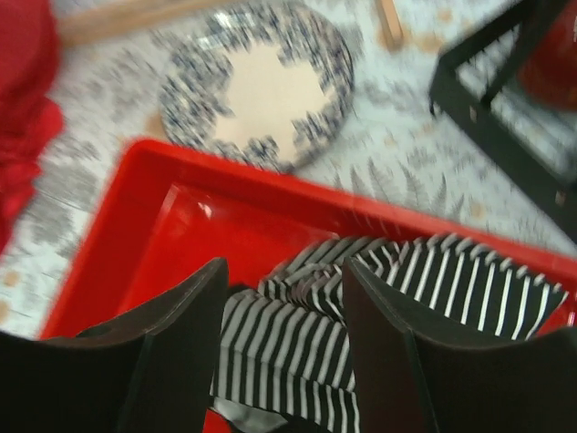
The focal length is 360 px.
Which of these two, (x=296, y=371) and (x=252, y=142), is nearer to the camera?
(x=296, y=371)

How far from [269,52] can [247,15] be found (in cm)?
5.7

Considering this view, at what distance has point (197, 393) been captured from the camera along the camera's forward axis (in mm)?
96

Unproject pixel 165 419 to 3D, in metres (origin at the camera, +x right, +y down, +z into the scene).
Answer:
(-0.026, 0.043, 0.075)

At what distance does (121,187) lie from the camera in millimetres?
327

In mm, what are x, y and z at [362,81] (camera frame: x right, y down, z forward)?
(82, -150, 398)

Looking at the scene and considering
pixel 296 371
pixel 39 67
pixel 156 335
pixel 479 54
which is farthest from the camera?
pixel 39 67

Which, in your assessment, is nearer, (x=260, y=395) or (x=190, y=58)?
(x=260, y=395)

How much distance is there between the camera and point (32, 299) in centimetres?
40.1

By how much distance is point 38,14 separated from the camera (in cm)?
42.0

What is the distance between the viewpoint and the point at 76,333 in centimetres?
32.2

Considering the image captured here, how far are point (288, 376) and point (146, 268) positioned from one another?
0.705ft

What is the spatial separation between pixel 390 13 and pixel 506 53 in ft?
0.42

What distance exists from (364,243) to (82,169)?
351mm

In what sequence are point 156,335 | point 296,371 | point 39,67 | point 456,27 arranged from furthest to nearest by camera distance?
1. point 39,67
2. point 456,27
3. point 296,371
4. point 156,335

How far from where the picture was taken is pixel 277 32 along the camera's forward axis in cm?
42.2

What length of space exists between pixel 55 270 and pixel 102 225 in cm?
14.4

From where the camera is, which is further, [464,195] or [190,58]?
[190,58]

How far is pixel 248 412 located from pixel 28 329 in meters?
0.30

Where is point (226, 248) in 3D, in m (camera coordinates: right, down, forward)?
(-0.064, 0.033, 0.372)

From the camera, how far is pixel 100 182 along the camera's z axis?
0.43m

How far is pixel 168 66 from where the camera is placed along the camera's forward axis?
1.487 feet

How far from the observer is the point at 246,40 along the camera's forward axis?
1.405 ft
